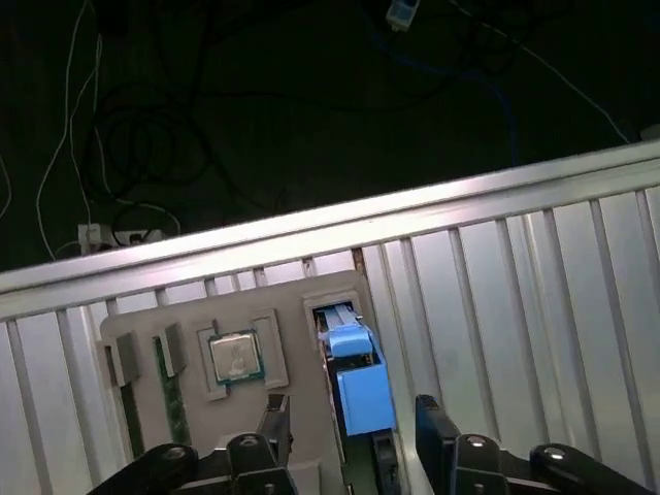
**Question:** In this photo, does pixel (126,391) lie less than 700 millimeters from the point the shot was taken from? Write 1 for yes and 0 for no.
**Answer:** 1

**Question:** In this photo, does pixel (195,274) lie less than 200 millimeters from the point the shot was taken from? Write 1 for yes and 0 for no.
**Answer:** 0

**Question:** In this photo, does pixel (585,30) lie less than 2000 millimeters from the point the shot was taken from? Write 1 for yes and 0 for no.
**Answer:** 1

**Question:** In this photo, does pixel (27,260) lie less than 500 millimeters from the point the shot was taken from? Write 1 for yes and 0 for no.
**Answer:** 0

